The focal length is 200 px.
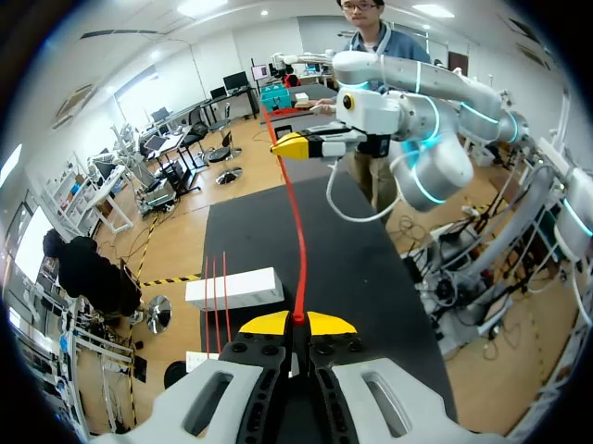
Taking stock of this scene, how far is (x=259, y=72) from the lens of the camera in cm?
323.2

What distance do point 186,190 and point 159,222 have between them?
1.937ft

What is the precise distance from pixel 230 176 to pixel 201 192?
1.463 feet

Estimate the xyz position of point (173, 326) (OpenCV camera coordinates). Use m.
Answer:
(-1.079, 0.828, 1.256)

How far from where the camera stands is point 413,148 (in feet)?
1.043

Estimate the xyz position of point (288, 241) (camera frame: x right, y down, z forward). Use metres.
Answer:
(-0.043, 0.047, 0.695)

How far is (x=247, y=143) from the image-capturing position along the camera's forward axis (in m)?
3.074

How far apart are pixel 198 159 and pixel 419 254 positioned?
3508 millimetres

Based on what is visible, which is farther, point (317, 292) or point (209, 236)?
point (209, 236)

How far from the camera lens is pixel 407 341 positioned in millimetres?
421

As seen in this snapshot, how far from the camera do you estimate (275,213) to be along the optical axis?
79.0 centimetres

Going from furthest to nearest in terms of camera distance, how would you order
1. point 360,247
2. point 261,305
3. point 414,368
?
point 360,247, point 261,305, point 414,368

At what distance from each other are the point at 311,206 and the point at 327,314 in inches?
16.81

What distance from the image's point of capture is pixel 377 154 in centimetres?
28.0

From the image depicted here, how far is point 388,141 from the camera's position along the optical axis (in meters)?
0.269

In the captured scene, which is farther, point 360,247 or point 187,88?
point 187,88

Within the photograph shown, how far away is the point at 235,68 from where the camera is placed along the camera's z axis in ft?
10.982

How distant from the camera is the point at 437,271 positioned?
1027 mm

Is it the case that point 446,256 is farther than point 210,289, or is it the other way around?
point 446,256

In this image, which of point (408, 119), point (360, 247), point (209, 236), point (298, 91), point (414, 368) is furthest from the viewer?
point (298, 91)

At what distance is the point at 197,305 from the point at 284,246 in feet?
1.169

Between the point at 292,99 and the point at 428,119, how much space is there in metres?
2.125

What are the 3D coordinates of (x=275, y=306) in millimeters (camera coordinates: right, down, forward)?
(-75, 233, 552)
